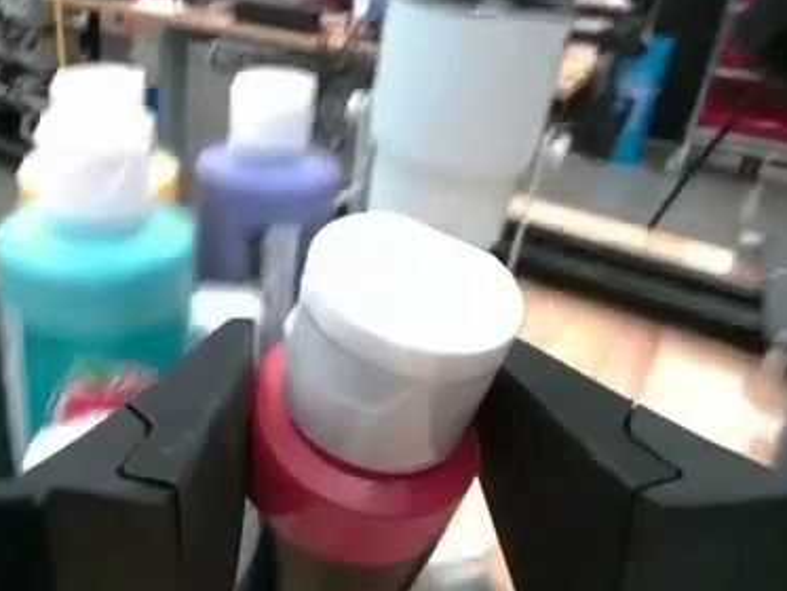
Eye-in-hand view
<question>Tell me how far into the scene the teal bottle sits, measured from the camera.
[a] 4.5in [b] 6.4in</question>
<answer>[b] 6.4in</answer>
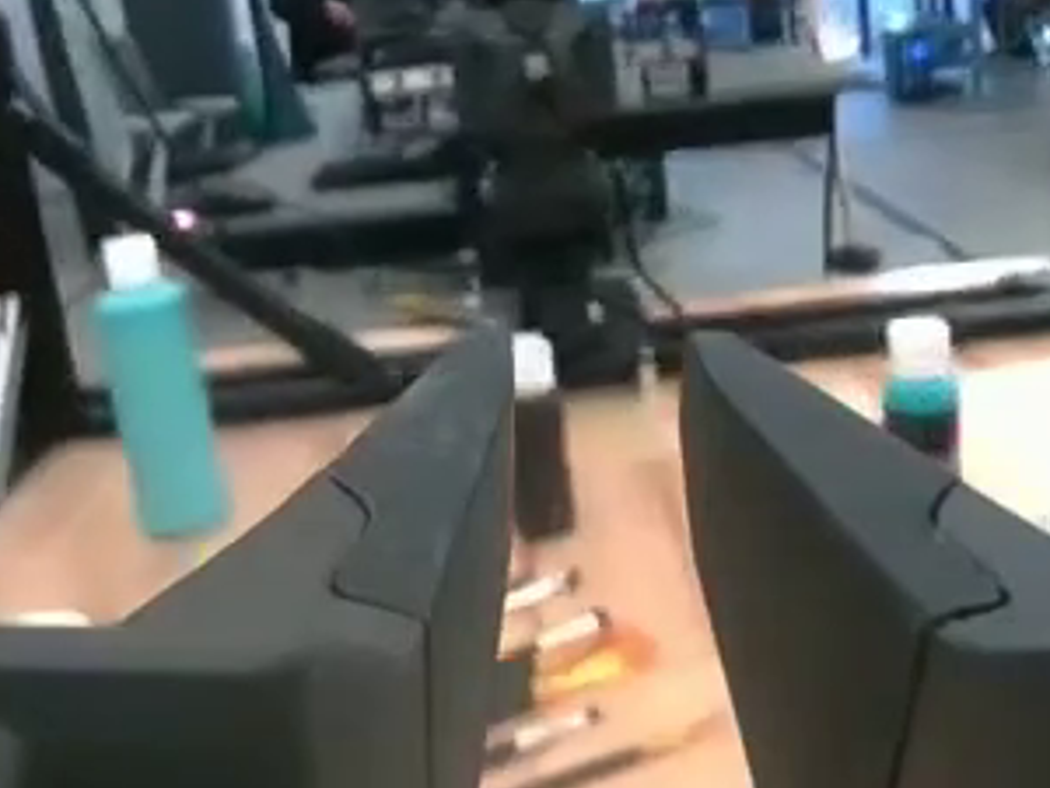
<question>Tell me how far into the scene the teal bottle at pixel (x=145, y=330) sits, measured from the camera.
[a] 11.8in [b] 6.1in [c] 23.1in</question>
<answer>[c] 23.1in</answer>
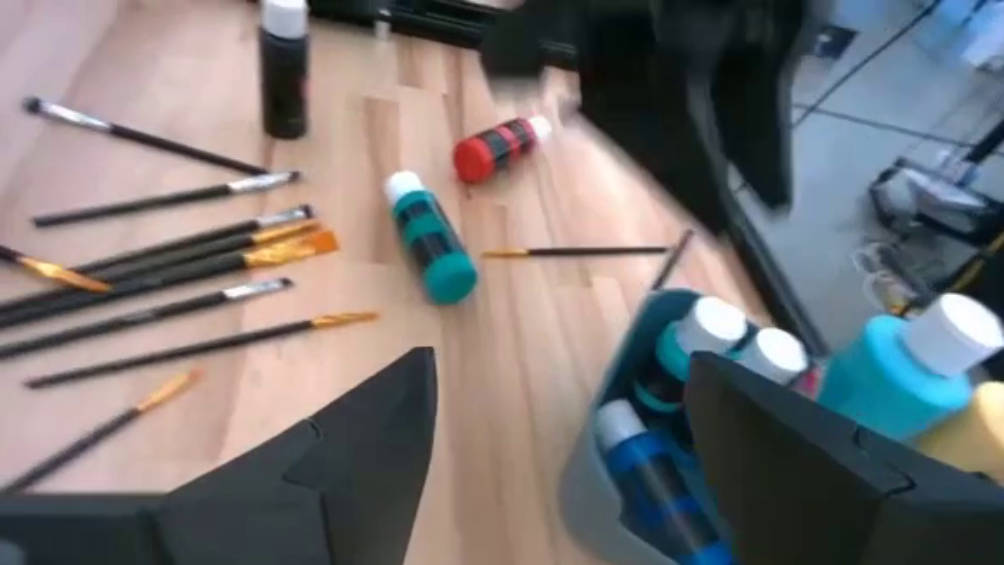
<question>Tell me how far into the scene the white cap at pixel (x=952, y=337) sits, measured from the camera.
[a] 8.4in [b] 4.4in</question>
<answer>[a] 8.4in</answer>
